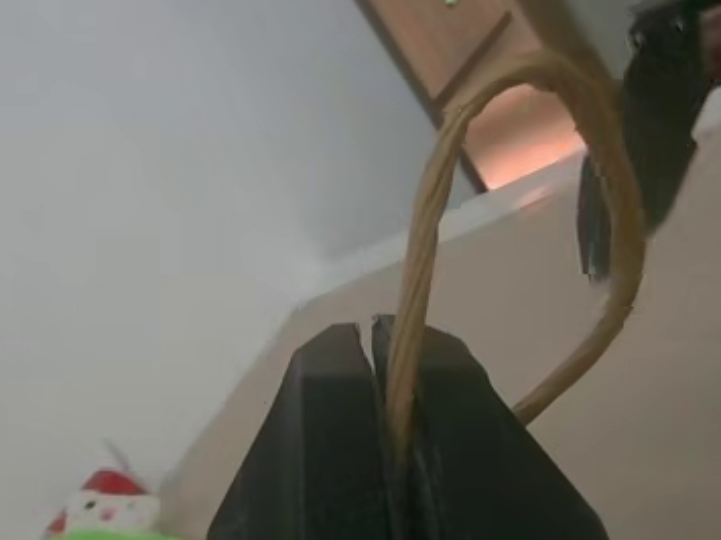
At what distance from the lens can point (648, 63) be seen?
0.208 m

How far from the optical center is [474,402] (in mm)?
72

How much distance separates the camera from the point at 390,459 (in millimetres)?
68

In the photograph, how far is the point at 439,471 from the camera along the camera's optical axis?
6.5 centimetres

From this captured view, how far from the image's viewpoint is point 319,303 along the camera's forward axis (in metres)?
0.923

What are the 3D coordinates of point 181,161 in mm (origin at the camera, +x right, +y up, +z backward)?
(-200, 122, -903)

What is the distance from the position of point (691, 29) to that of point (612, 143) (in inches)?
5.39

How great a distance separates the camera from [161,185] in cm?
86.9

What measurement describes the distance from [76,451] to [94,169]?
295mm

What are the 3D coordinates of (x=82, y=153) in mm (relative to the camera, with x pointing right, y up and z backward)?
(-283, 120, -812)

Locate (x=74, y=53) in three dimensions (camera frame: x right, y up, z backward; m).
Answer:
(-0.304, 0.231, -0.848)

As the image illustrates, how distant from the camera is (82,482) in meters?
0.673

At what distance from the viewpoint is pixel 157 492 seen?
0.718m

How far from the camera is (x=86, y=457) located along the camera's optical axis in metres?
0.686

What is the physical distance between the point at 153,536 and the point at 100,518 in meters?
0.041
